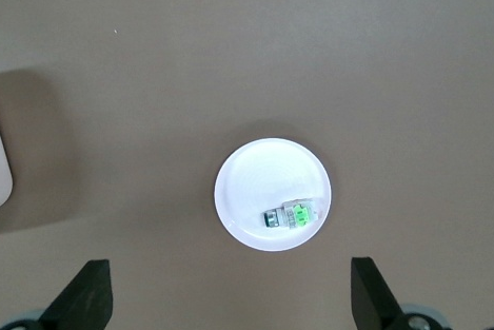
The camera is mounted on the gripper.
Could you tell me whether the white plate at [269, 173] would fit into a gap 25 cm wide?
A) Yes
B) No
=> A) Yes
